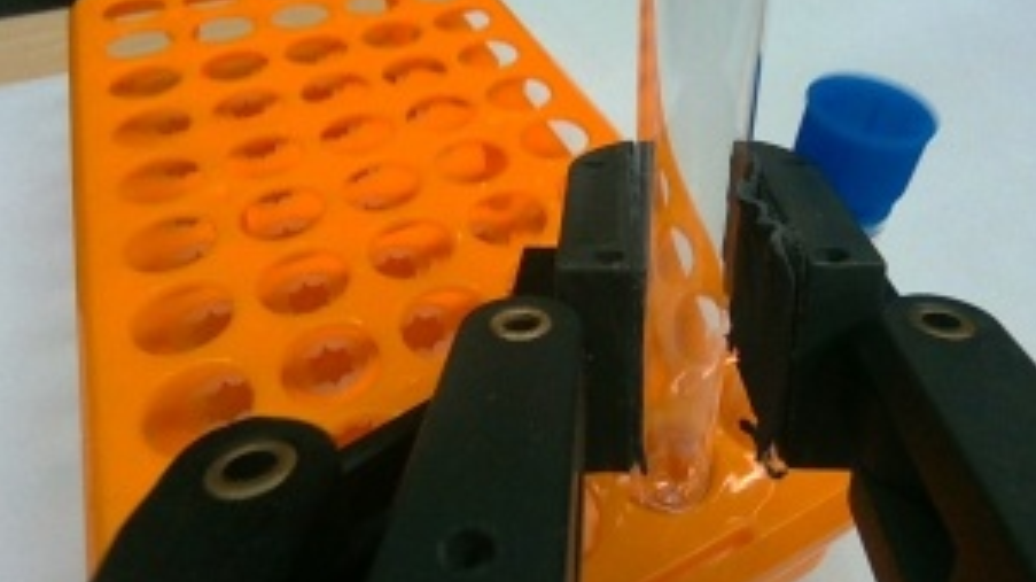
Horizontally in the photo, is the path from the orange rack near (335, 125) to the blue cap near (865, 129) to the right or to the left?

right

In camera depth, does carrying the orange rack near (335, 125) to the blue cap near (865, 129) take it farther from the lens or closer to the lens?

closer

Is the blue cap near (865, 129) narrow enough for the fingers, given they open to 2.8 cm?

yes

